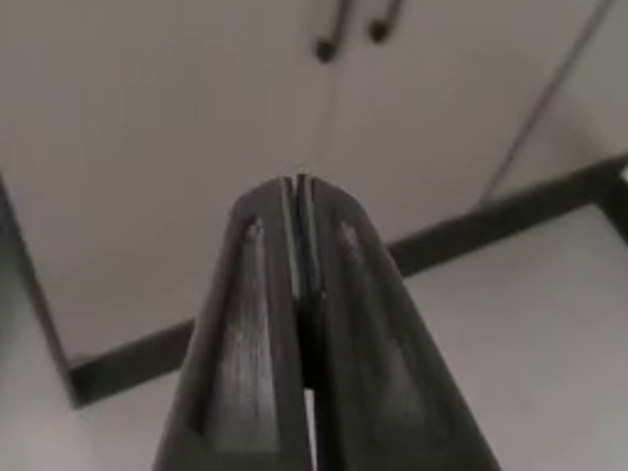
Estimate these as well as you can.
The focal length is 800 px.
In camera coordinates, point [231, 6] has a depth of 51.0 centimeters.
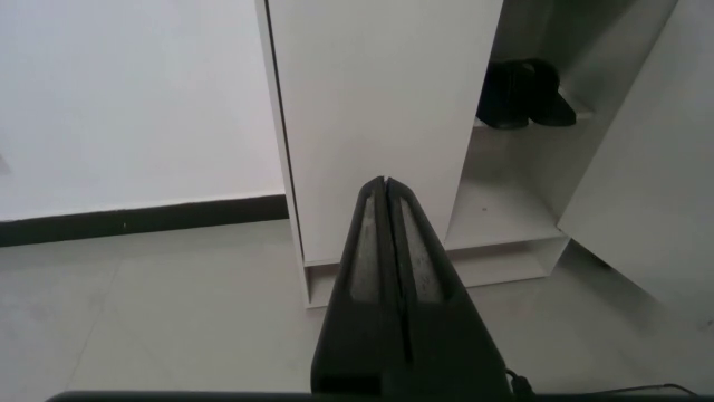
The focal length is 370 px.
In camera coordinates, the floor near [166, 302] has a depth of 81.3 centimeters.
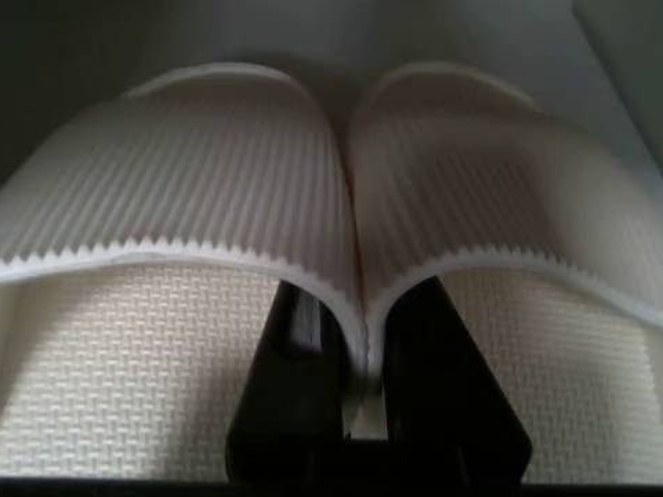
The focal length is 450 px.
In camera coordinates, point [191, 31] has a depth of 27.3 centimeters.
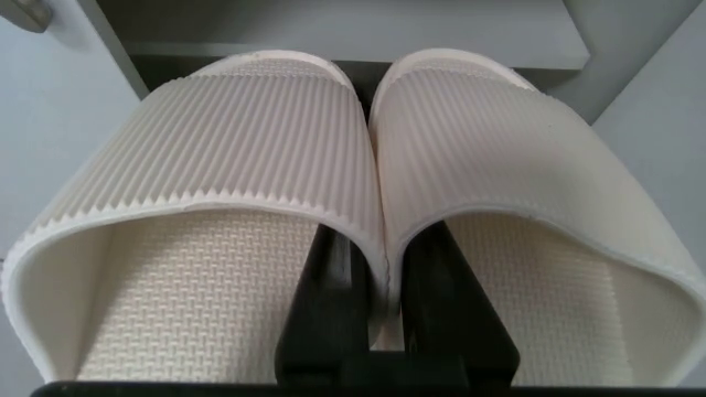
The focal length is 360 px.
In camera coordinates, point [64, 317] has a depth of 13.2 centimeters.
